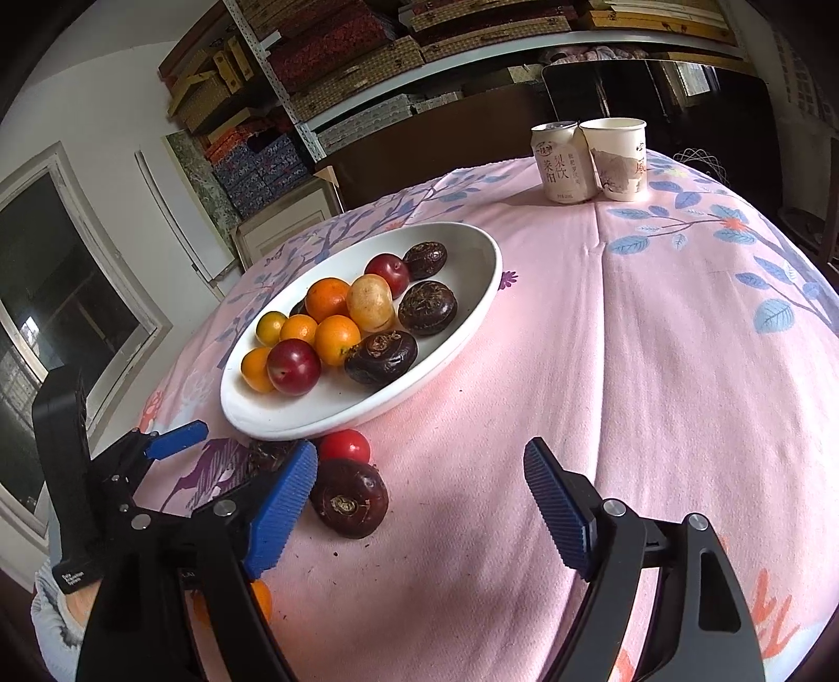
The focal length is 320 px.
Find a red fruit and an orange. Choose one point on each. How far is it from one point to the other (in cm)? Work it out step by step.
Red fruit: at (292, 363), depth: about 20.8 cm
Orange: at (336, 334), depth: about 21.2 cm
Gap in the image plane: about 3.6 cm
Depth gap = 21.2 - 20.8 = 0.4 cm
Total distance = sqrt(gap in the image plane^2 + depth gap^2) = sqrt(3.6^2 + 0.4^2) = 3.6 cm
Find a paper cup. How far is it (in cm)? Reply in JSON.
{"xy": [616, 140], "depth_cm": 21.1}
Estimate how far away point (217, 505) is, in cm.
6.9
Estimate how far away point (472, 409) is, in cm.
17.6
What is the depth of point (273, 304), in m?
0.325
